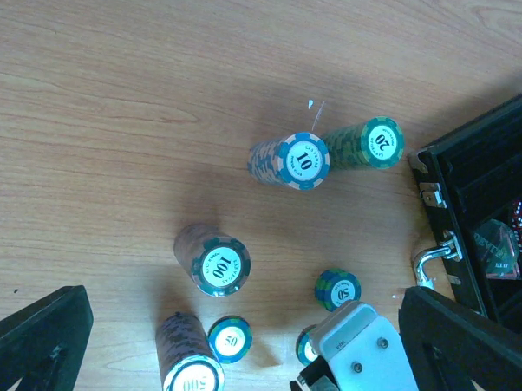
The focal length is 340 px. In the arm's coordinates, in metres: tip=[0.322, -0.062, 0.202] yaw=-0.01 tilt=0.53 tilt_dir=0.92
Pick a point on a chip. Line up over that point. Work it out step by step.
Chip: pixel (230, 336)
Spot straight below the gripper: (168, 224)
Gap right in the image ≈ 0.051 m
Gap up in the image ≈ -0.098 m
Image right, in the arm's axes = (cos(yaw), sin(yaw)) = (cos(-0.01), sin(-0.01)) = (1.000, -0.010)
Image up, in the arm's axes = (-sin(yaw), cos(yaw)) = (0.010, 1.000)
Move = gap right × image right + gap up × image up = 0.051 × (1.000, -0.010) + (-0.098) × (0.010, 1.000) = (0.050, -0.099) m
Goal = tip + move = (0.322, -0.062) + (0.050, -0.099) = (0.372, -0.161) m
Distance to move = √(0.050² + (-0.099)²) = 0.111 m
Already lined up (within 0.02 m)? 0.111 ≥ 0.02, so no
